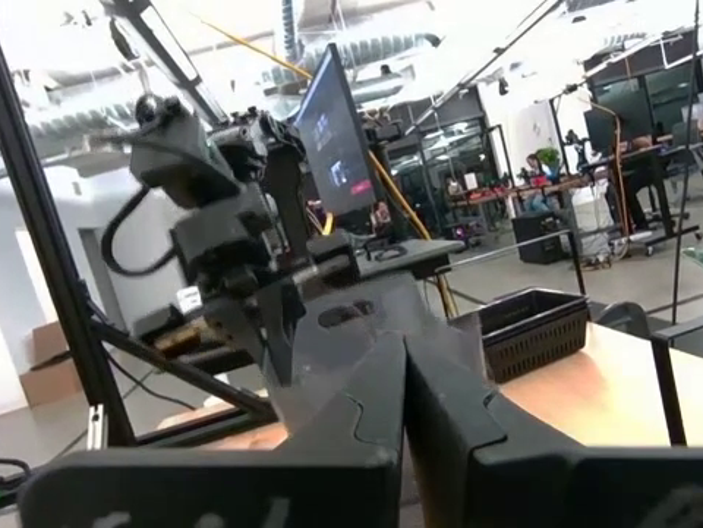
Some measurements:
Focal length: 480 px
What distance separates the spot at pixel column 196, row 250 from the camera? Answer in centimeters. 35.0 cm.
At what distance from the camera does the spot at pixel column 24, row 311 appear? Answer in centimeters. 434.6 cm.
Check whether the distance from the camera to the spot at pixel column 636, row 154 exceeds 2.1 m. Yes.
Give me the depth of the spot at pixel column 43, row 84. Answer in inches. 134.6 in.
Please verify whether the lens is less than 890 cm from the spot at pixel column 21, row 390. Yes.
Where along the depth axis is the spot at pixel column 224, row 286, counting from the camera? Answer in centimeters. 36.5 cm.
